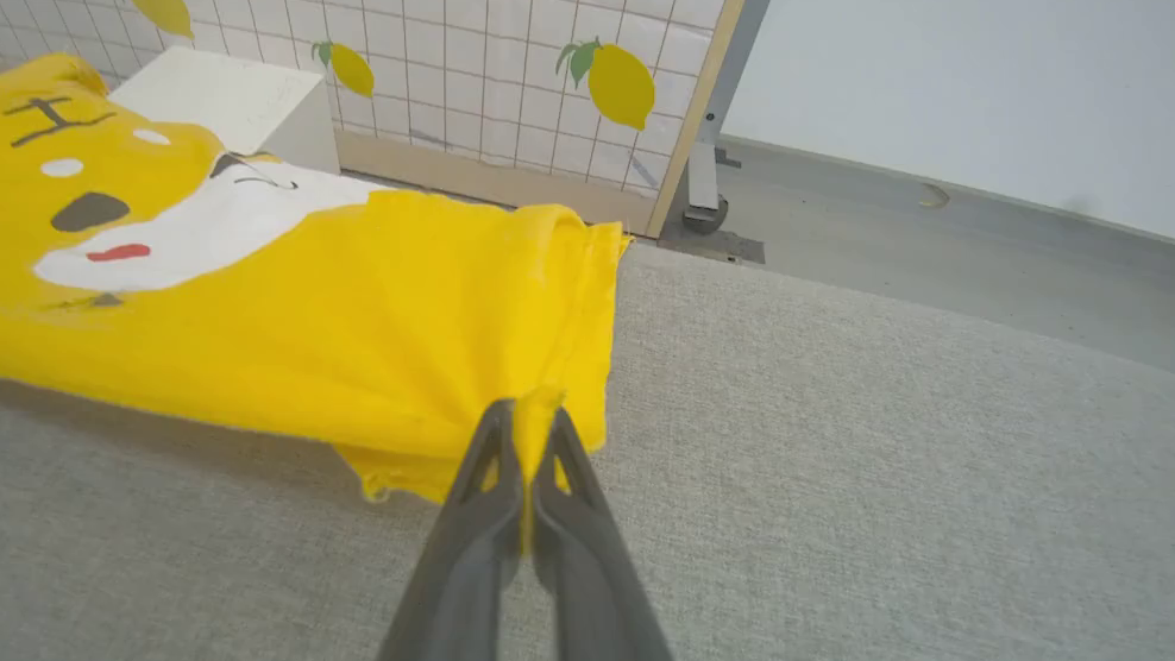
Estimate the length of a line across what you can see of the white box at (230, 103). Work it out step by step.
Real size ≈ 25.3 cm
Edge pixels: (124, 81), (331, 124)
Size in the image = √((331 − 124)² + (124 − 81)²) = 211 px
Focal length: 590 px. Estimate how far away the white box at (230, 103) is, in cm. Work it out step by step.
Depth = focal length × real size ÷ size in the image = 590 × 25.3 ÷ 211 = 70.7 cm
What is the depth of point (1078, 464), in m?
0.219
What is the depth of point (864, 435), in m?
0.215
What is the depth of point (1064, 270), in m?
0.858
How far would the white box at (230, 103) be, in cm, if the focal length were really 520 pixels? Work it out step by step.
Depth = focal length × real size ÷ size in the image = 520 × 25.3 ÷ 211 = 62.4 cm
